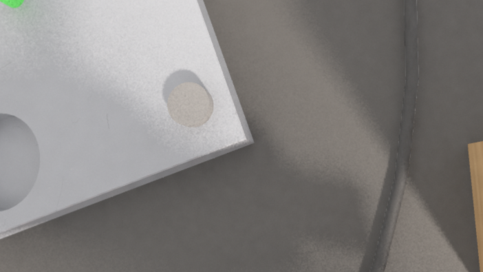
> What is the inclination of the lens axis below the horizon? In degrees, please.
77°
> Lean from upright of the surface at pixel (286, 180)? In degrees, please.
90°
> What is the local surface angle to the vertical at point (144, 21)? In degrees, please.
90°
